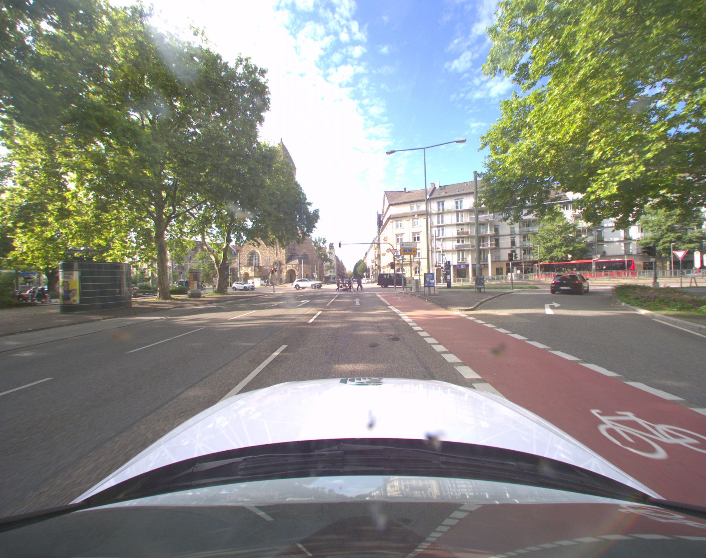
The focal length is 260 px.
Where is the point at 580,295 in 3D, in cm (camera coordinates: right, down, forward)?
(1421, 115, 1688)

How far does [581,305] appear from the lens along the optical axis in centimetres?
1202

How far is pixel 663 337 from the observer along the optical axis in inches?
242

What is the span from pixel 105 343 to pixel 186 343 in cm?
262

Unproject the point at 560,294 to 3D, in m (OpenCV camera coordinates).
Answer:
(13.74, 1.12, 17.92)

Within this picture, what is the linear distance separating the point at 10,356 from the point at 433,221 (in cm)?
5964

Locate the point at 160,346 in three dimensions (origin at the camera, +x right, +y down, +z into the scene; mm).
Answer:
(-4857, 1666, 6500)

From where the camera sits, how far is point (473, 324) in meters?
7.95

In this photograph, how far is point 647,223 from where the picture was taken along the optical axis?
44.7m

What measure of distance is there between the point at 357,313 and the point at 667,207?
25.2 m

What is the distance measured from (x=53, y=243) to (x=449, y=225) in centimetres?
5761

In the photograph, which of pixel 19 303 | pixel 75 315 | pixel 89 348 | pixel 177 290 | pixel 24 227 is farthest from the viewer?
pixel 177 290

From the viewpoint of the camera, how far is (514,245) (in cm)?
5621

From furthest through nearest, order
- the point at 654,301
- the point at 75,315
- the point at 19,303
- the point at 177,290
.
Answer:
the point at 177,290, the point at 19,303, the point at 75,315, the point at 654,301

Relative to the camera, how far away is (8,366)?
544 centimetres

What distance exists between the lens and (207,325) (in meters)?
9.25

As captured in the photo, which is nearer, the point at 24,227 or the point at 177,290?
the point at 24,227

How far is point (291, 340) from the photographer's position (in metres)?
6.60

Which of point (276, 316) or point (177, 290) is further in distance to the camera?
point (177, 290)

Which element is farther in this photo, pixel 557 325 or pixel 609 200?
pixel 609 200

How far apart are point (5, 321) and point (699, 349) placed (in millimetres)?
22986

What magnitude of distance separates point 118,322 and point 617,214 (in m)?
30.8

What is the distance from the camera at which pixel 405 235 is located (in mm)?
60944
